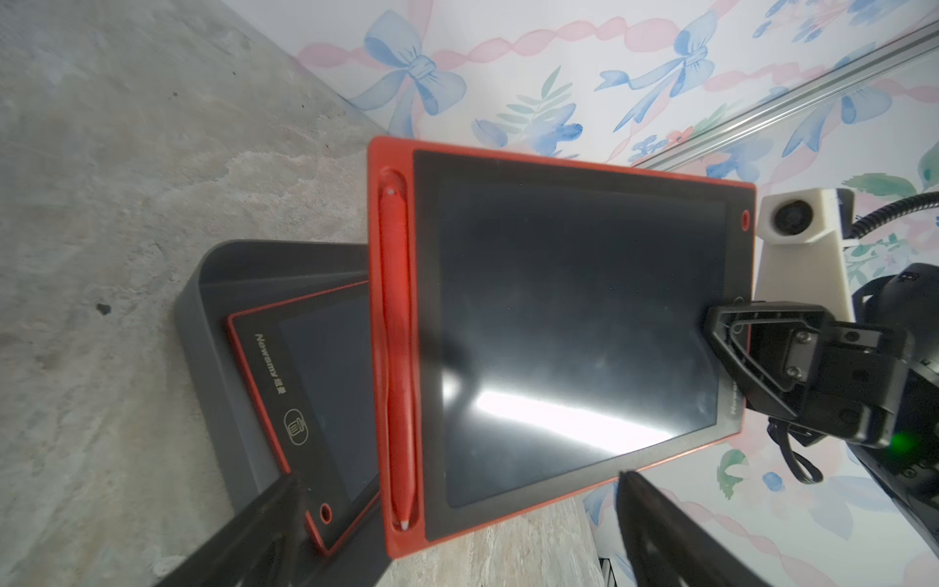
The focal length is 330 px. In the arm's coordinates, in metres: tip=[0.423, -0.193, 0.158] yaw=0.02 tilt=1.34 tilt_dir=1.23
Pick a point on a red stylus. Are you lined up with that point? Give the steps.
Red stylus: pixel (392, 204)
Spot straight below the gripper: (214, 521)
Error right in the image ≈ -0.044 m, ignoring height (the point only appears right of the landing spot because of the viewpoint)
Error up in the image ≈ 0.074 m
Image right, in the arm's axes = (cos(yaw), sin(yaw)) = (cos(0.02), sin(0.02)) = (1.000, 0.020)
Image up, in the arm's axes = (-sin(yaw), cos(yaw)) = (-0.020, 1.000)
Move = error right × image right + error up × image up = -0.044 × (1.000, 0.020) + 0.074 × (-0.020, 1.000) = (-0.045, 0.073) m
Goal = tip + move = (0.423, -0.193) + (-0.045, 0.073) = (0.378, -0.120) m
Length of the move = √((-0.045)² + 0.073²) = 0.086 m
Lined up (within 0.02 m)? 0.086 ≥ 0.02, so no
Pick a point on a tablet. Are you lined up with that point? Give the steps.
Tablet: pixel (552, 272)
Spot straight below the gripper: (214, 521)
Error right in the image ≈ 0.020 m
Error up in the image ≈ 0.076 m
Image right, in the arm's axes = (cos(yaw), sin(yaw)) = (cos(0.02), sin(0.02)) = (1.000, 0.020)
Image up, in the arm's axes = (-sin(yaw), cos(yaw)) = (-0.020, 1.000)
Move = error right × image right + error up × image up = 0.020 × (1.000, 0.020) + 0.076 × (-0.020, 1.000) = (0.018, 0.076) m
Goal = tip + move = (0.423, -0.193) + (0.018, 0.076) = (0.441, -0.117) m
Length of the move = √(0.018² + 0.076²) = 0.078 m
Lined up (within 0.02 m)? 0.078 ≥ 0.02, so no
